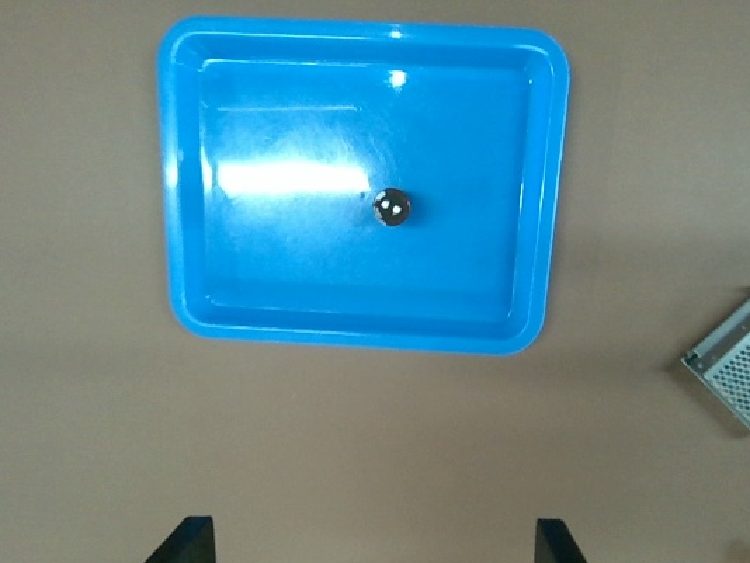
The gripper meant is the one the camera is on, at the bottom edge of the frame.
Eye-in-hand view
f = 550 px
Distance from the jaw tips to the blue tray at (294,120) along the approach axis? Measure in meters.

0.325 m

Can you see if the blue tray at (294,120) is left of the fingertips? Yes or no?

Yes

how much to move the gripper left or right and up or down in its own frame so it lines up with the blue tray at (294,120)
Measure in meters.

0.089 m left, 0.227 m up

